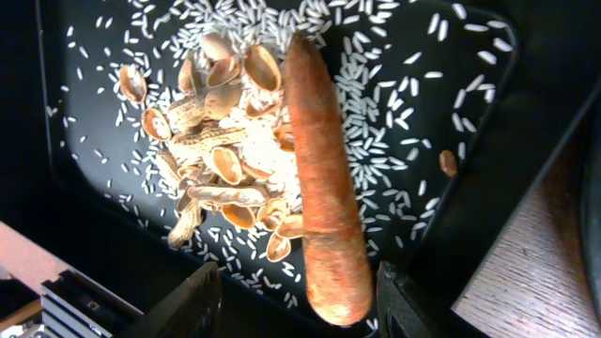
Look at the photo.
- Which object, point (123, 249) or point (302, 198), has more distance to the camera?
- Point (123, 249)
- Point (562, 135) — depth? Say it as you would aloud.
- Ten centimetres
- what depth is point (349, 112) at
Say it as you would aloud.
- Thirteen centimetres
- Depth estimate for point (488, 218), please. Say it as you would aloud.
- Twelve centimetres
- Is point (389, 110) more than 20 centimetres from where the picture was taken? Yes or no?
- No
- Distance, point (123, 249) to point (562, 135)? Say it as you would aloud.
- Twenty-three centimetres
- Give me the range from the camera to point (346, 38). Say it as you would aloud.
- Twelve centimetres
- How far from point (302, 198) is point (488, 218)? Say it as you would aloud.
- Seven centimetres
